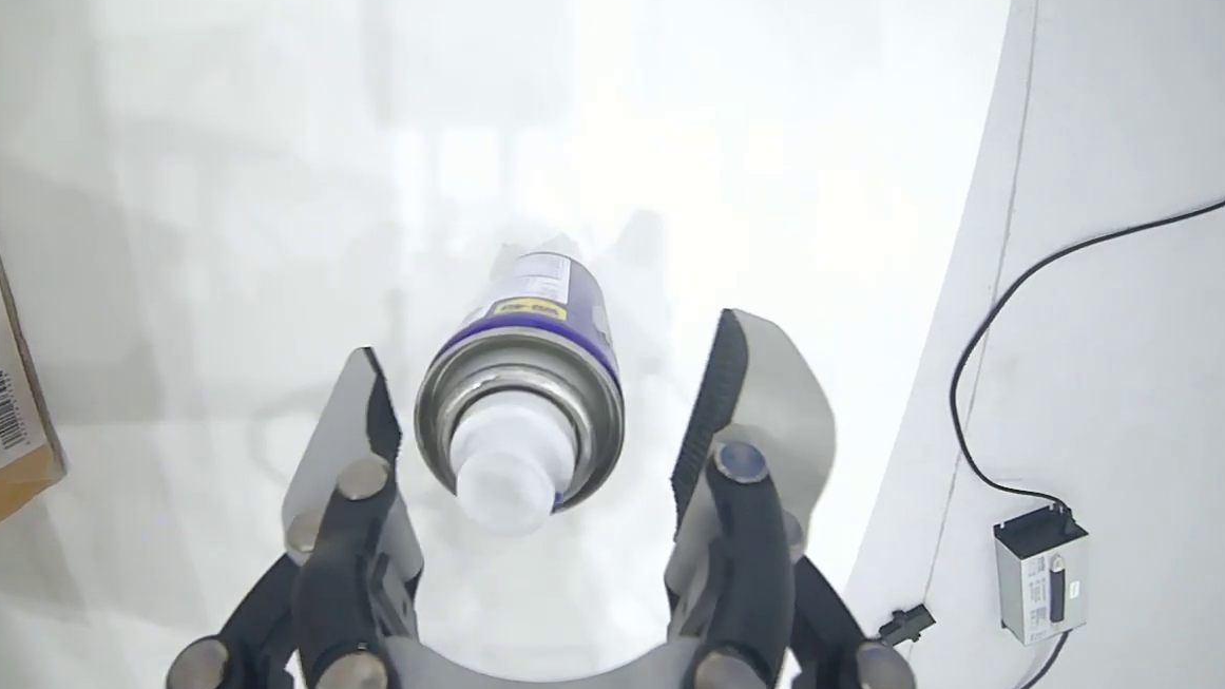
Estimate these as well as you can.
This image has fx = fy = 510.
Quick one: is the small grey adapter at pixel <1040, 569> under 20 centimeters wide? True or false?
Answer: True.
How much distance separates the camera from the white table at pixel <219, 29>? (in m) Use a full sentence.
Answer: Seen from the camera, the white table at pixel <219, 29> lies at a depth of 0.162 meters.
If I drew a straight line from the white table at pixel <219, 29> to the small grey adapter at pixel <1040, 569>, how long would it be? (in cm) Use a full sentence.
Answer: The white table at pixel <219, 29> and the small grey adapter at pixel <1040, 569> sit about 120.9 centimeters from each other.
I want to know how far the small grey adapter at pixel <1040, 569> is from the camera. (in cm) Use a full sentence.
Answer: The camera sees the small grey adapter at pixel <1040, 569> at a depth of 78.5 centimeters.
